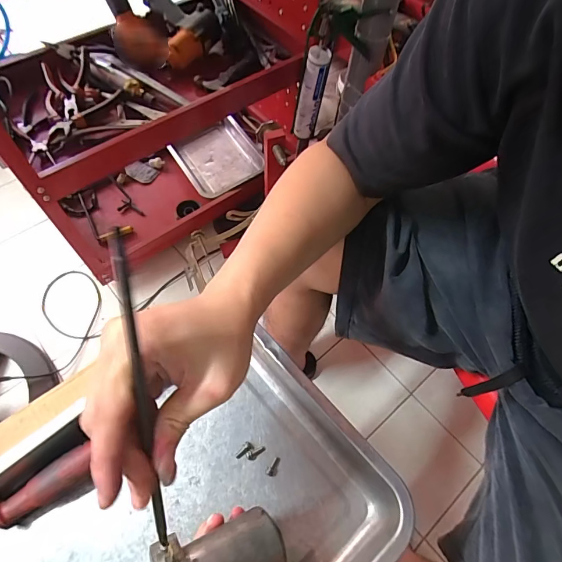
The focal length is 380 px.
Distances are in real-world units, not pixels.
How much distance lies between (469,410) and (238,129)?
3.233 feet

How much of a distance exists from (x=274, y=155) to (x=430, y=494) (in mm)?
766

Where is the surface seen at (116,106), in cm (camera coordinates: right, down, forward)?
(-33.5, -35.5, 77.3)

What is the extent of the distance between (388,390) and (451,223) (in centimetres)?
55.2

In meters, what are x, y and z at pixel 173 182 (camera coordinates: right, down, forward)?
(-0.313, -0.286, 1.101)

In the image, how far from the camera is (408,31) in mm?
1006

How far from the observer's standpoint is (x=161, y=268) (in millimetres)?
1009

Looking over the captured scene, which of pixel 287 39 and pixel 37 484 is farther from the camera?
pixel 287 39

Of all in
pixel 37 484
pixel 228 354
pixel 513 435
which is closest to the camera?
pixel 228 354

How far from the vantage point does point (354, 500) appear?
37.4cm

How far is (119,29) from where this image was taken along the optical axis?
31.34 inches

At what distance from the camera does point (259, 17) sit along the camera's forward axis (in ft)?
2.958

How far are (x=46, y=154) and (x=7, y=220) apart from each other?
57.1cm

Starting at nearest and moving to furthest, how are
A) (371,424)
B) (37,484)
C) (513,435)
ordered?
(37,484) → (513,435) → (371,424)

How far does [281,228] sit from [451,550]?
43.2cm

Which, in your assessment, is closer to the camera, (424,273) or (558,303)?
(558,303)

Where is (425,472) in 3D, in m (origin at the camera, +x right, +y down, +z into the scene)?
(0.307, 0.406, 0.806)

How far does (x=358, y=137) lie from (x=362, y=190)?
0.052 meters

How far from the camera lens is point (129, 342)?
0.208 m

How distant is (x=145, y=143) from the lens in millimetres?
731

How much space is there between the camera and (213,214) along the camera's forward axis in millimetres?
1010

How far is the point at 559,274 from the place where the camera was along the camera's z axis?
0.295 m
